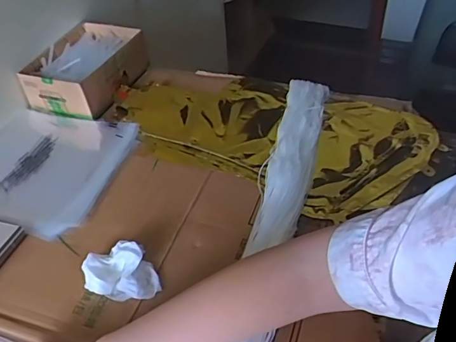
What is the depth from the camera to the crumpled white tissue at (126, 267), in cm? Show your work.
Edges: (81, 270), (156, 271)
True span across the line of sight ~ 8.0 cm
Apparent span = sqrt((156 - 81)**2 + (271 - 270)**2) = 75 px
Focal length ~ 470 px
Depth = focal length * true span / apparent span = 470 * 8.0 / 75 = 50.1 cm
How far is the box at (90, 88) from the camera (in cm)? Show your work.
Edges: (37, 110), (134, 28)
True span across the line of sight ~ 21.3 cm
Apparent span = sqrt((134 - 37)**2 + (110 - 28)**2) = 127 px
Depth = focal length * true span / apparent span = 470 * 21.3 / 127 = 78.8 cm
